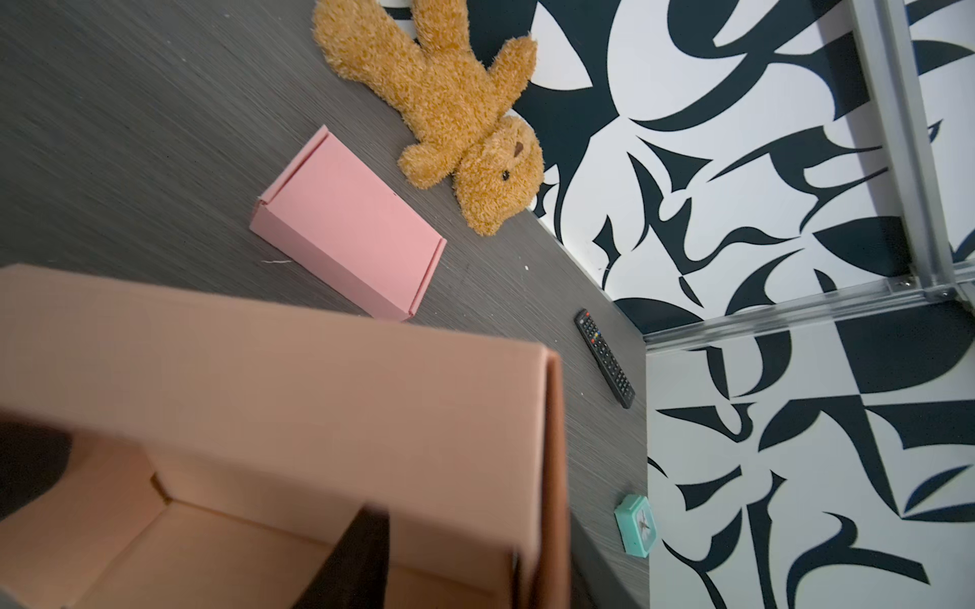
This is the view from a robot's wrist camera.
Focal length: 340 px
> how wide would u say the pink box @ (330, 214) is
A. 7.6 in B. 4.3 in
B. 4.3 in
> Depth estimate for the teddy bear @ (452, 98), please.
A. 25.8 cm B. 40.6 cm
B. 40.6 cm
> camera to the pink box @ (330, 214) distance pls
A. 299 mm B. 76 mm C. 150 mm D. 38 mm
A. 299 mm
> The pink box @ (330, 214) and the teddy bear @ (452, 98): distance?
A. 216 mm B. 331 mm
A. 216 mm
